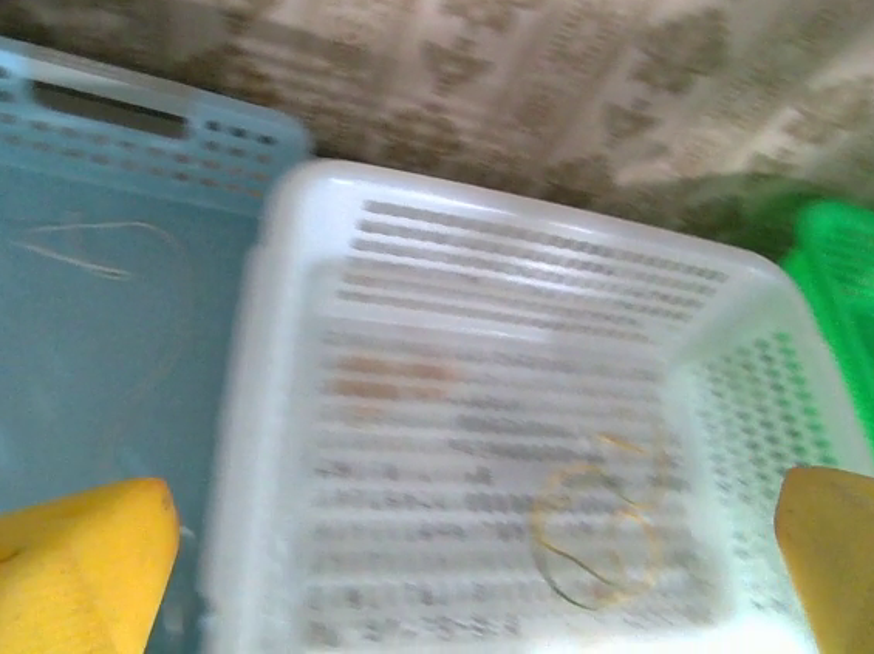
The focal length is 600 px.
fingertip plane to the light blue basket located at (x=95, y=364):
19.3 cm.
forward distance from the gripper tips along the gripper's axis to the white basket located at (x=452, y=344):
27.2 cm.
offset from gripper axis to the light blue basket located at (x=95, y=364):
19.5 cm left; 10.2 cm down.
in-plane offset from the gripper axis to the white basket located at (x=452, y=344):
1.0 cm left; 13.7 cm down.
